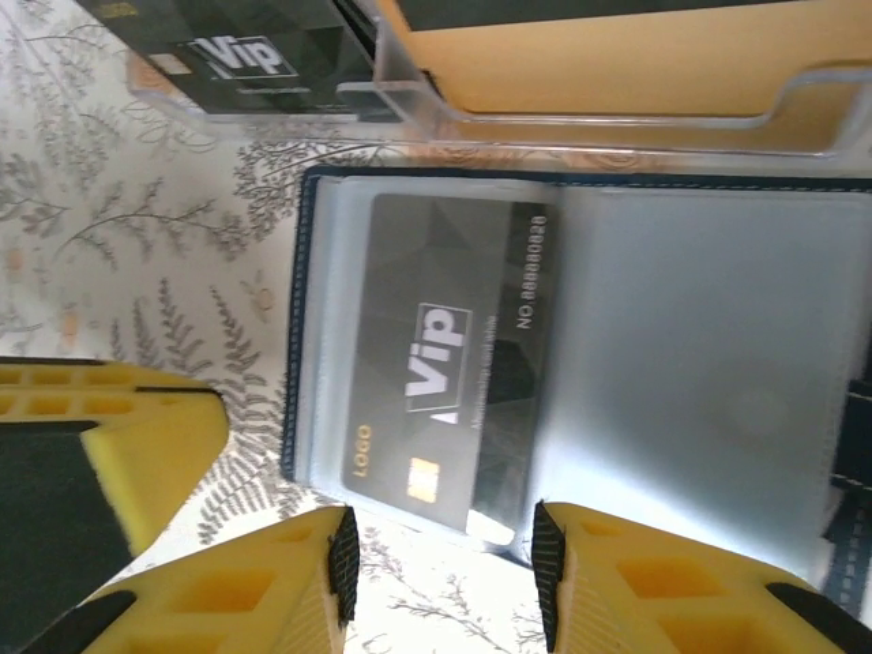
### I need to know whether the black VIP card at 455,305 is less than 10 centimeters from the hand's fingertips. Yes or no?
Yes

